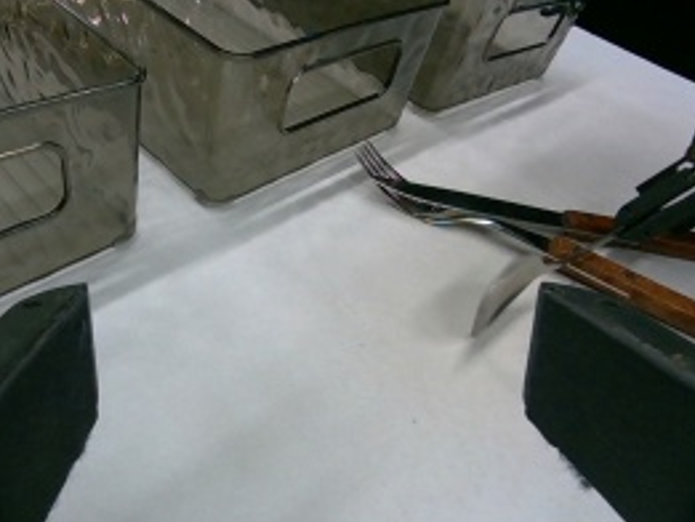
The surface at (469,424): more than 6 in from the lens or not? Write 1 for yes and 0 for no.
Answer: 1
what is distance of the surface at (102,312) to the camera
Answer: 20.8 cm.
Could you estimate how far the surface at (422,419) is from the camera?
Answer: 21.5 cm.
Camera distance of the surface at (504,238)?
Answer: 30.7 cm.
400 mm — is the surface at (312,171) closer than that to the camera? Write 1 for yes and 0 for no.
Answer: 1
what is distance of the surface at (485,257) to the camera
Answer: 29.4 cm.
